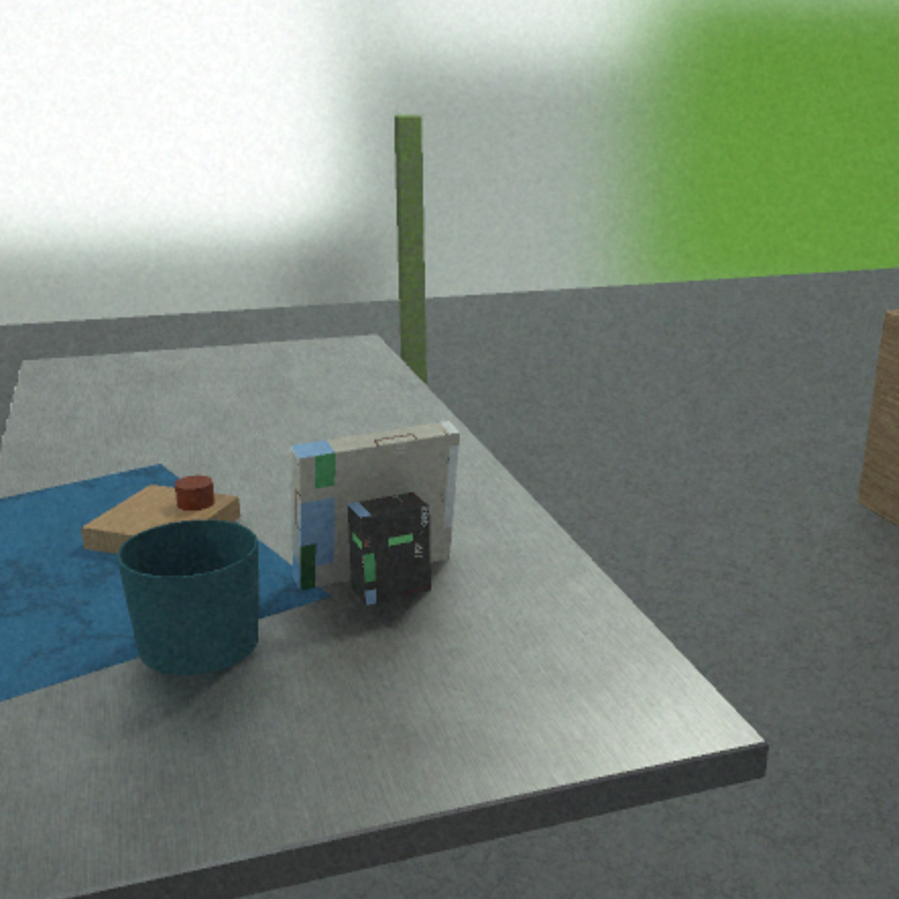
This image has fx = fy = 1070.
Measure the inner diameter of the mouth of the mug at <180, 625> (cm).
9 cm.
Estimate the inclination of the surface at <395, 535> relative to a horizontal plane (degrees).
90°.
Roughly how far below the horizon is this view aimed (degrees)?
20°.
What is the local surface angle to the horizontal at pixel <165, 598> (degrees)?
87°.
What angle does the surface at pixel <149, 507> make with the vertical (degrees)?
90°.
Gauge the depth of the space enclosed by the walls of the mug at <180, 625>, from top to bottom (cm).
8 cm.
